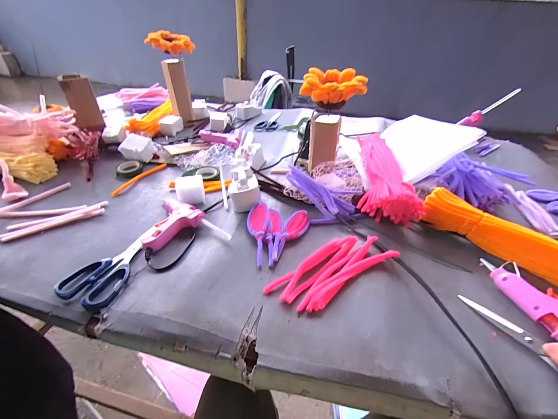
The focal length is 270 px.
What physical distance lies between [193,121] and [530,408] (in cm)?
91.9

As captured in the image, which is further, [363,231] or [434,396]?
[363,231]

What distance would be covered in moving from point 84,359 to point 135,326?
0.944m

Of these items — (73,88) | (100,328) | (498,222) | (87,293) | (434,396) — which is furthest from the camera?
(73,88)

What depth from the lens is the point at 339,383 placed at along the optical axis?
0.269m

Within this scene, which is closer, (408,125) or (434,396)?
(434,396)

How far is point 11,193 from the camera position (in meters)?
0.500

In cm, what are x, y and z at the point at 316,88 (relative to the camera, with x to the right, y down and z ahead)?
(6.2, -20.2, 45.1)

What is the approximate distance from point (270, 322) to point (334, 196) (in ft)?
0.840

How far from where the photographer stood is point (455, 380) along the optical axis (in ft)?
0.916

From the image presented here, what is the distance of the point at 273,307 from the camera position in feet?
1.116

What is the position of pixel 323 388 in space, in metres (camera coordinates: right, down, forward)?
(0.045, 0.180, 0.271)

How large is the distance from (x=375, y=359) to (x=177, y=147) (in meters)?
0.637

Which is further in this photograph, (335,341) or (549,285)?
(549,285)

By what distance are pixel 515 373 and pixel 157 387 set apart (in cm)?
103.3

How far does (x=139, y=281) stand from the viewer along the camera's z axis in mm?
375

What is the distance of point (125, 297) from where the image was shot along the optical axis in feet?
1.153

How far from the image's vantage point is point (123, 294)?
0.357m

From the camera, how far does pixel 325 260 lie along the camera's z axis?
0.392 m

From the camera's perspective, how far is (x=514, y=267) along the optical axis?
0.367 m

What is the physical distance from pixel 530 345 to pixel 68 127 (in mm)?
936

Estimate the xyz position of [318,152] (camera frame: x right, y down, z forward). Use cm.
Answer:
(8.0, -11.5, 54.5)

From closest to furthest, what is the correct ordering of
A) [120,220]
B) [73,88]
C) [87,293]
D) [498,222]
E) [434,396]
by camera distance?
[434,396] < [87,293] < [498,222] < [120,220] < [73,88]
